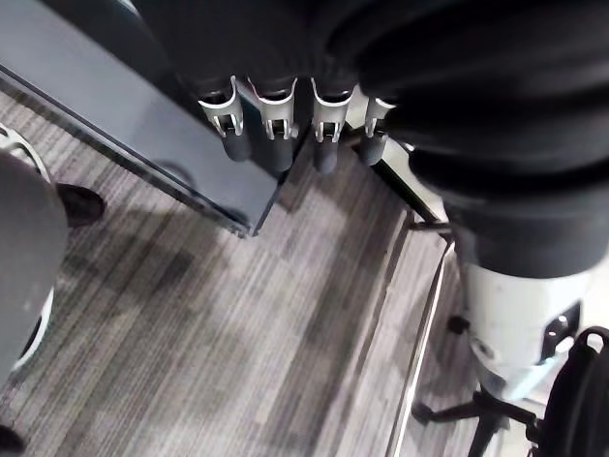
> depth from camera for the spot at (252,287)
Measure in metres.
0.627
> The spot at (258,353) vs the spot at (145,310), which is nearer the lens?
spot at (145,310)
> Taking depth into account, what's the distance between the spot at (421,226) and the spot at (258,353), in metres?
0.602
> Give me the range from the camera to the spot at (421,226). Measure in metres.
0.895
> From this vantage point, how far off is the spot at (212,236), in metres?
0.589
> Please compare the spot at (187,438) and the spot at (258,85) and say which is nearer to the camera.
spot at (258,85)
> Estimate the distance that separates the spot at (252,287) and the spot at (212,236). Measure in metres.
0.135
